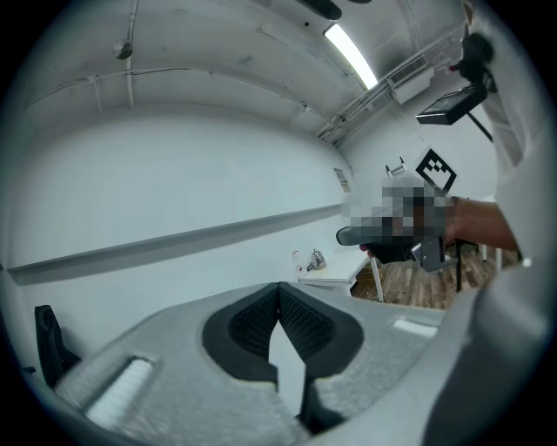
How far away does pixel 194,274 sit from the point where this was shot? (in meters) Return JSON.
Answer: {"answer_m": 0.88}
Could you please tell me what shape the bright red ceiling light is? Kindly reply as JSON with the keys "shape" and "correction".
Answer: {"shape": "long and straight", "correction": "The ceiling light is white, not red."}
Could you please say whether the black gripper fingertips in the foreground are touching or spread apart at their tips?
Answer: The gripper's fingertips are touching, or very nearly so, at their tips.
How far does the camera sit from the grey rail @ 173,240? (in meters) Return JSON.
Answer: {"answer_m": 0.86}
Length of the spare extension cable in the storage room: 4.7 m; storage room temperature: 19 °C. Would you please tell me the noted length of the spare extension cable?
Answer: The spare extension cable is noted as 4.7 m long.
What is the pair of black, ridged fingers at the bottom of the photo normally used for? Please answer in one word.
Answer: Gripping
